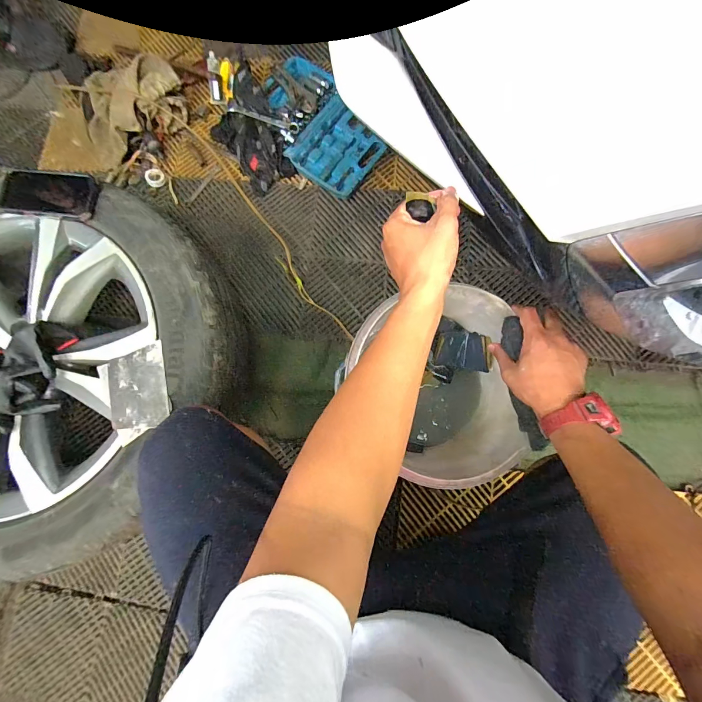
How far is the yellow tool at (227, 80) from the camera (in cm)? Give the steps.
Edges: (225, 57), (227, 101)
True span across the line of sight ≈ 12.5 cm
Span in pixels = √((227 - 225)² + (101 - 57)²) = 44 px
Focal length ≈ 330 px
Depth = focal length × true span / span in pixels = 330 × 12.5 / 44 = 93.8 cm
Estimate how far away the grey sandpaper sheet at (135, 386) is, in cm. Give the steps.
Edges: (158, 340), (122, 446)
True span across the line of sight ≈ 18.8 cm
Span in pixels = √((158 - 122)² + (446 - 340)²) = 112 px
Depth = focal length × true span / span in pixels = 330 × 18.8 / 112 = 55.4 cm
